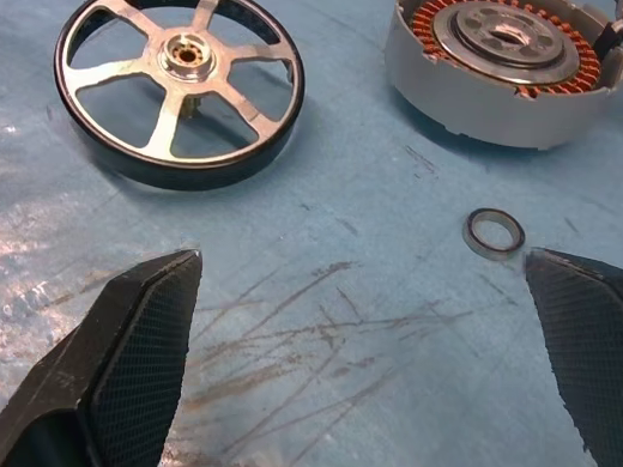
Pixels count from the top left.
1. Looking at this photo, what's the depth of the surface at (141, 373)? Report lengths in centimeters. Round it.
7 cm
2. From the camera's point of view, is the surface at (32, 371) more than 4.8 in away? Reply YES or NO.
NO
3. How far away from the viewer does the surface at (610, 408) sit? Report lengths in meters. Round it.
0.07 m
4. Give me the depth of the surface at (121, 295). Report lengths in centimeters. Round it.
8 cm
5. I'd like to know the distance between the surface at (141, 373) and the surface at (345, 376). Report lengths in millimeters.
72 mm
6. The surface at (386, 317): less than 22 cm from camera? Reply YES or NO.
YES
